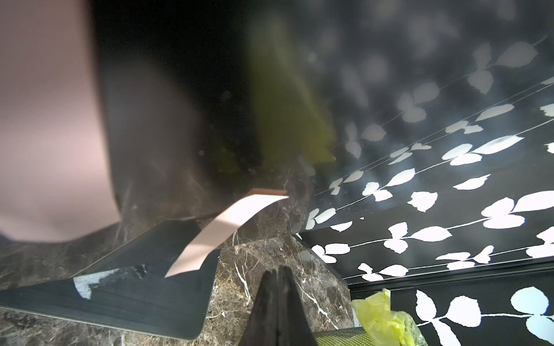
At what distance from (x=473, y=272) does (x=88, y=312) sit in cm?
103.2

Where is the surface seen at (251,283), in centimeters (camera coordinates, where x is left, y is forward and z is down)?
(4.4, 42.3, 23.4)

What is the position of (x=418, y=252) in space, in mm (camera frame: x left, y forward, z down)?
(-503, 667, 271)

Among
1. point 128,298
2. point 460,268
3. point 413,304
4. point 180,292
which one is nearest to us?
point 128,298

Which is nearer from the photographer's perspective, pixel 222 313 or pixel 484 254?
pixel 222 313

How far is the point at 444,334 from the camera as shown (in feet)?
2.12

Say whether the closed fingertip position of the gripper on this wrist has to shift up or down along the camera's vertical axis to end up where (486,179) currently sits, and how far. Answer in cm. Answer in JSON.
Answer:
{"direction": "up", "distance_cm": 2.6}

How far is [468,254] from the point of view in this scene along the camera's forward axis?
63.5cm

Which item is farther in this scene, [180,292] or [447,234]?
[447,234]

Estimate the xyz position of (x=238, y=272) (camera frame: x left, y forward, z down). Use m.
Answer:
(0.070, 0.406, 0.204)

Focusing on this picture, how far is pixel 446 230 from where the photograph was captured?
580 millimetres

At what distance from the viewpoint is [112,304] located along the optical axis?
23.1 centimetres

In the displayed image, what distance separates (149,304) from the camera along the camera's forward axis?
25.8 centimetres

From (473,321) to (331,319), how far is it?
456 millimetres

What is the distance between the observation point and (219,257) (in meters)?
0.38

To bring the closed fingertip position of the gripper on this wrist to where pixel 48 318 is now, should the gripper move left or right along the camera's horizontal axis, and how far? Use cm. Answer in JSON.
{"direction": "left", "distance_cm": 22.6}

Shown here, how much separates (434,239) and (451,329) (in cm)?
30.4

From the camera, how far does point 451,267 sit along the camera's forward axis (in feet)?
2.27

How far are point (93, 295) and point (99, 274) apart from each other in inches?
0.77

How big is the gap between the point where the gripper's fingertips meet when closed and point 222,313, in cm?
32.5

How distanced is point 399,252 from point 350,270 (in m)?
0.21

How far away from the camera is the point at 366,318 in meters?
0.25

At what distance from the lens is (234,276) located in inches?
15.49

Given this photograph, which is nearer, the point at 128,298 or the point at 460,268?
the point at 128,298

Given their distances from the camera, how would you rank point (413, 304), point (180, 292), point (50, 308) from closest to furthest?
point (50, 308) < point (180, 292) < point (413, 304)

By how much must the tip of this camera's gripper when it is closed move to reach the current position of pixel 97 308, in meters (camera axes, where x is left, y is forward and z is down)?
(0.198, 0.125, 0.098)

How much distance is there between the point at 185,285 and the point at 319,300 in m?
0.47
